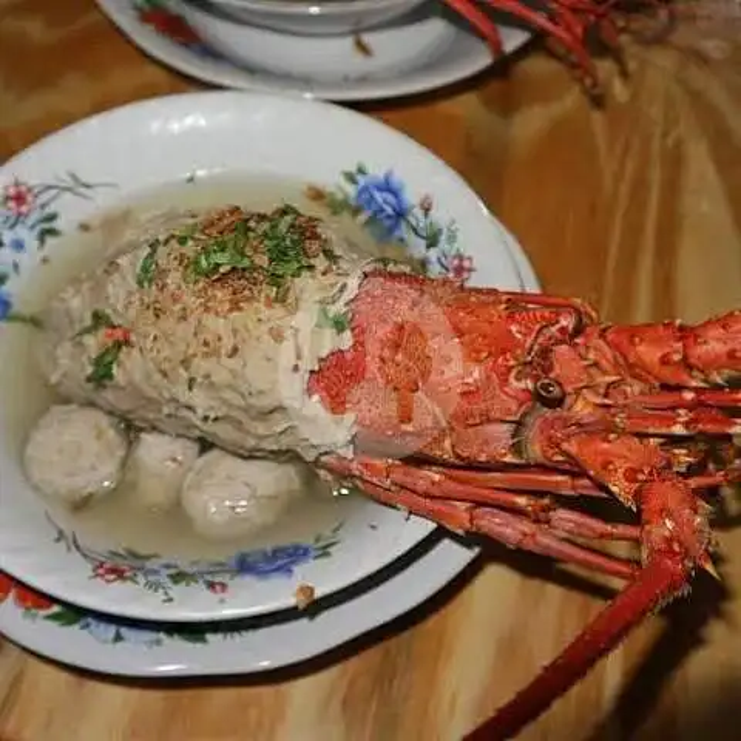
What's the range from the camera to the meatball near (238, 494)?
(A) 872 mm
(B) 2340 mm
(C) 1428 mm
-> A
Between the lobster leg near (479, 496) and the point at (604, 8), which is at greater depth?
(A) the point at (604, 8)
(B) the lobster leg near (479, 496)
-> A
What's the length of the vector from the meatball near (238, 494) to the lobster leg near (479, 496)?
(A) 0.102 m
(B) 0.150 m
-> A
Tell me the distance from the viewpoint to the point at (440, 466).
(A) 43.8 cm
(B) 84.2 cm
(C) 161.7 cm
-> B
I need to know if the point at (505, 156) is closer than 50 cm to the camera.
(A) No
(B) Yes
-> A
